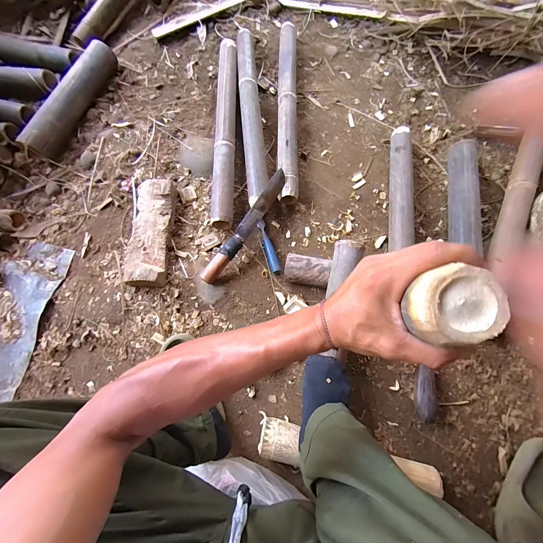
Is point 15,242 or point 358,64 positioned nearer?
point 15,242

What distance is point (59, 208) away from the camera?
765 mm

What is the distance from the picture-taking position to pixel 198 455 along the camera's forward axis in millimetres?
480

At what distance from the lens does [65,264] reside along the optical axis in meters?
0.715

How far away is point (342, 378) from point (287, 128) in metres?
0.664

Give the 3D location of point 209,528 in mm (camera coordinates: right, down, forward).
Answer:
(-81, 334, 344)

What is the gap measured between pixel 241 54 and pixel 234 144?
0.325m

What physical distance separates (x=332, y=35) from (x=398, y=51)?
0.760 ft

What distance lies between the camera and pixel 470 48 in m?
0.787

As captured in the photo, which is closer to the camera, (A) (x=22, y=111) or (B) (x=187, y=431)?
(B) (x=187, y=431)

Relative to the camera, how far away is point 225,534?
34.2 centimetres

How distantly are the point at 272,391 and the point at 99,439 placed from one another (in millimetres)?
458

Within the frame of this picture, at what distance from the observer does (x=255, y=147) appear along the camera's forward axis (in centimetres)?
73.6

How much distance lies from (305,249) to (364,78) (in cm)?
59.0

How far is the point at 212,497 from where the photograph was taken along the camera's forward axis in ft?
1.255

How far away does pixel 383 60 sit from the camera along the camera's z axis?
834 millimetres

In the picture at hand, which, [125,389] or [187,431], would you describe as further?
[187,431]

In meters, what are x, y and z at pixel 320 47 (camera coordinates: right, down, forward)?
(0.165, -0.748, 0.886)

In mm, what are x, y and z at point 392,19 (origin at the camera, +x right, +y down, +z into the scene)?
(391, -812, 854)

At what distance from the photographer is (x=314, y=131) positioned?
81.3 centimetres

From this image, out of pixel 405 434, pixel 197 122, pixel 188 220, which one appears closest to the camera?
pixel 405 434

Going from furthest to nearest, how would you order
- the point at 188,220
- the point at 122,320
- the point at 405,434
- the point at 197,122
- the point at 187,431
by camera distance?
1. the point at 197,122
2. the point at 188,220
3. the point at 122,320
4. the point at 405,434
5. the point at 187,431

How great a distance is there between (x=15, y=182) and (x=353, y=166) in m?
1.017
